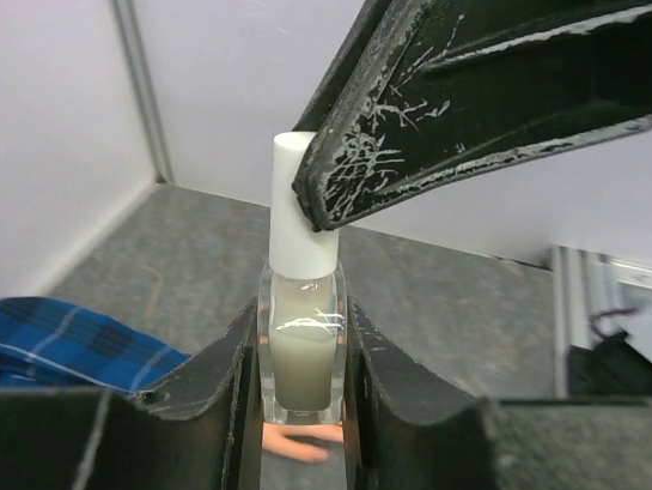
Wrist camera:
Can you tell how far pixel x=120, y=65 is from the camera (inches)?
30.1
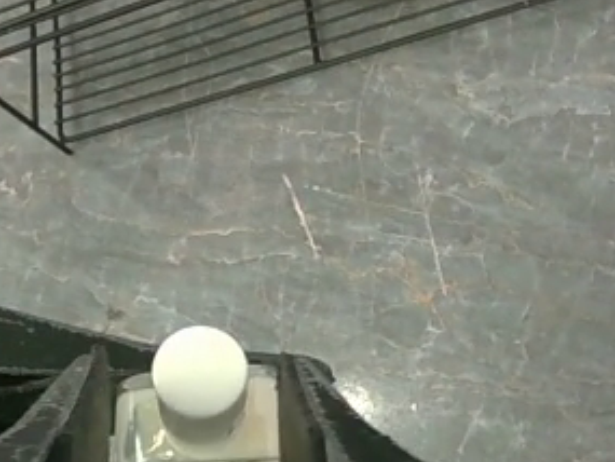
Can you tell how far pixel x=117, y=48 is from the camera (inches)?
26.9
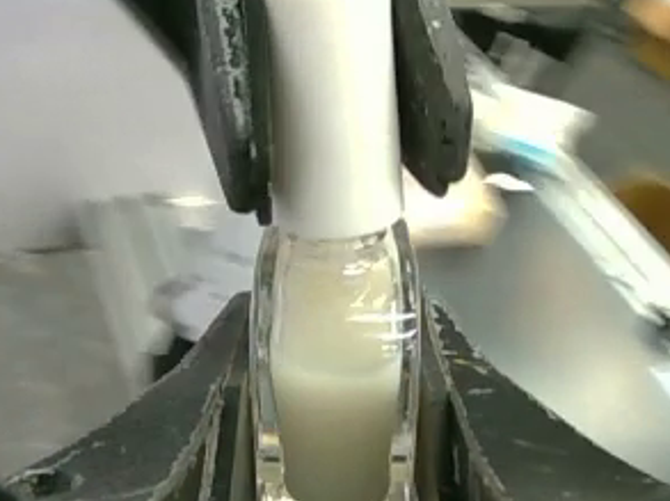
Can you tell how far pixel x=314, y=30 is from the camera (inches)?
3.9
